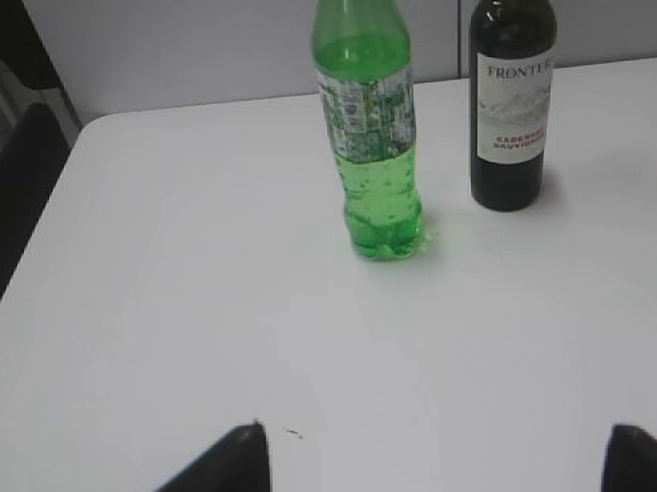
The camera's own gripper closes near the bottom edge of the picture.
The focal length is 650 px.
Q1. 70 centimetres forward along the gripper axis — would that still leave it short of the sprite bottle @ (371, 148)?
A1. No

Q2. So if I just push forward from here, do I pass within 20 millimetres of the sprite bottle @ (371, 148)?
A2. No

